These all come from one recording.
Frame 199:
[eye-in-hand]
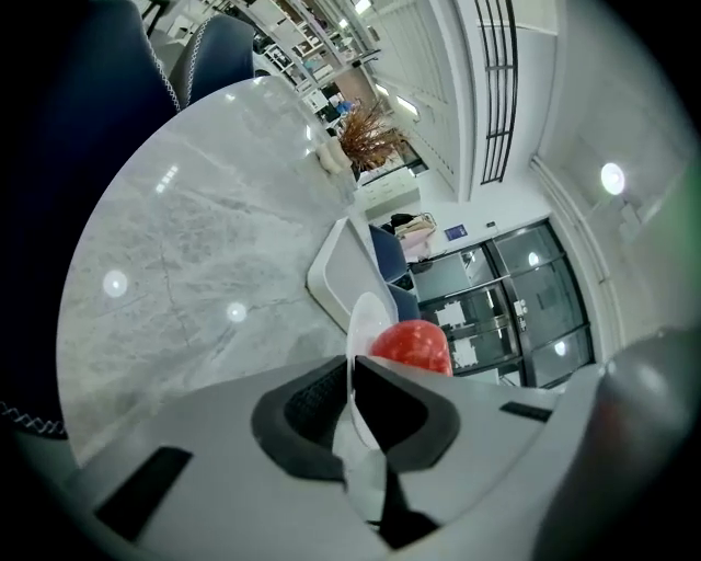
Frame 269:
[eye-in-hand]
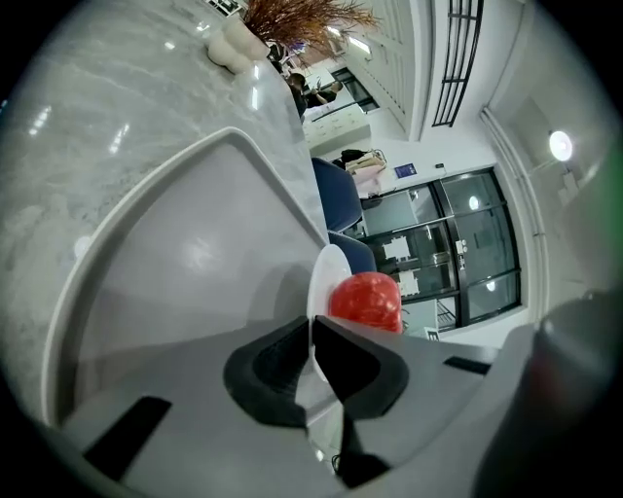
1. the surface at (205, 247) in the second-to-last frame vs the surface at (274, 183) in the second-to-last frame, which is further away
the surface at (274, 183) in the second-to-last frame
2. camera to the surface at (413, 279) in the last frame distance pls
2.829m
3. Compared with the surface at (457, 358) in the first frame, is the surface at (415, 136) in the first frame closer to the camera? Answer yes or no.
no
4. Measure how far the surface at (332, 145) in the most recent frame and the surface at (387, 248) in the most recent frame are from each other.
2.810m
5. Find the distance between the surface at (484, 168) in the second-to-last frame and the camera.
2.588m
